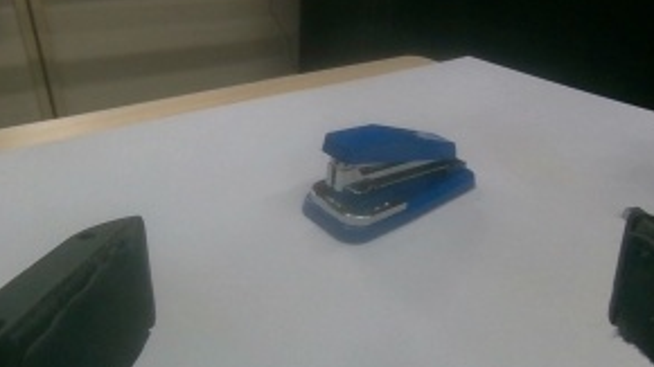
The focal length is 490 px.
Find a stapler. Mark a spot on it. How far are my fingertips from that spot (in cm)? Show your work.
Where the fingertips would meet: at (373, 235), depth ≈ 11.4 cm
Stapler: at (400, 174), depth ≈ 33.1 cm
Forward = object depth - fingertip depth = 33.1 - 11.4 = 21.7 cm
Right of the fingertips ≈ 3.6 cm
Down from the fingertips ≈ -2.7 cm
Straight-line distance = √(forward² + right² + down²) = √(21.7² + 3.6² + (-2.7)²) = 22.2 cm
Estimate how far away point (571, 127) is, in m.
0.507
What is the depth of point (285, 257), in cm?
28.8
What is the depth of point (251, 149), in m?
0.408
